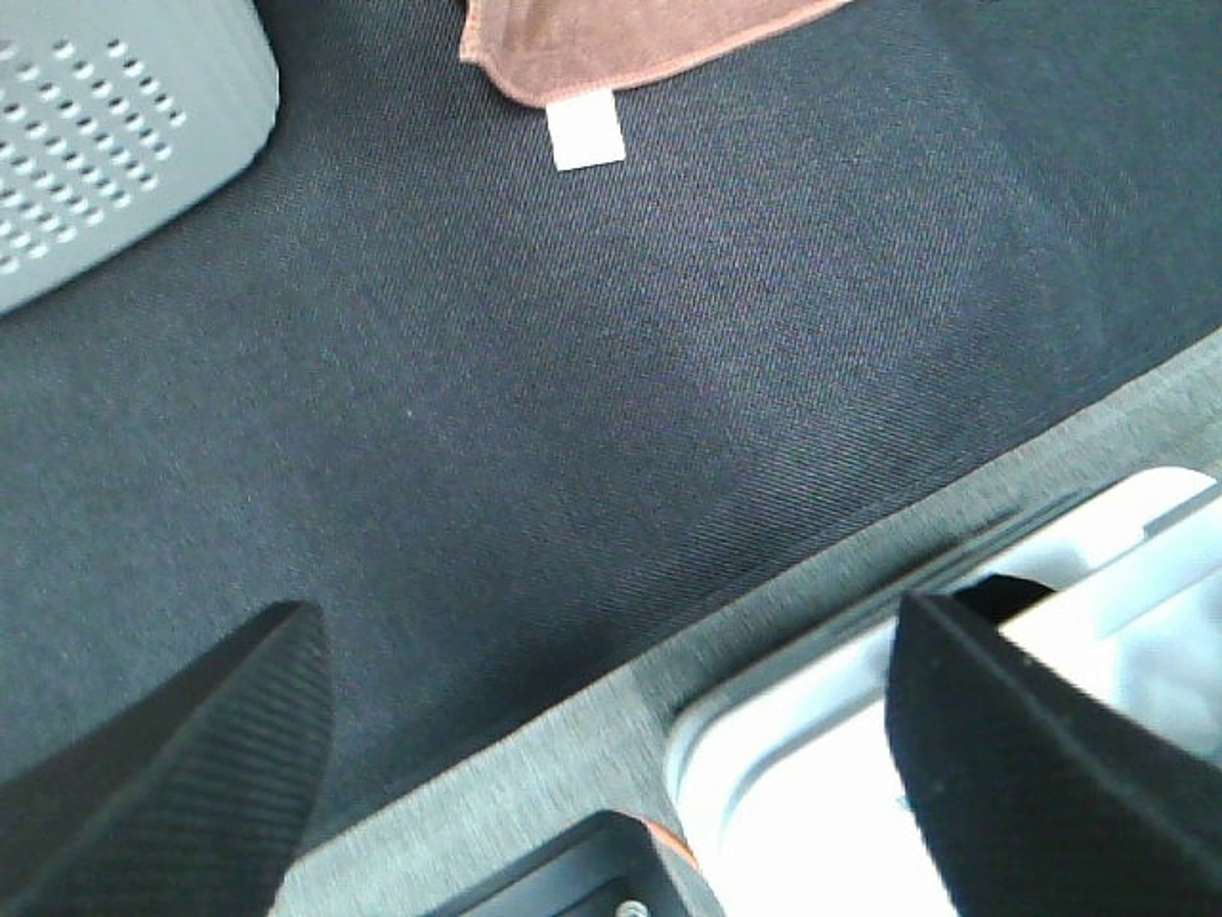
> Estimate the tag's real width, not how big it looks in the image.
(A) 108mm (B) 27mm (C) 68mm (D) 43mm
B
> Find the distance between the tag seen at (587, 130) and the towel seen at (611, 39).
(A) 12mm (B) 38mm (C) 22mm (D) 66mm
B
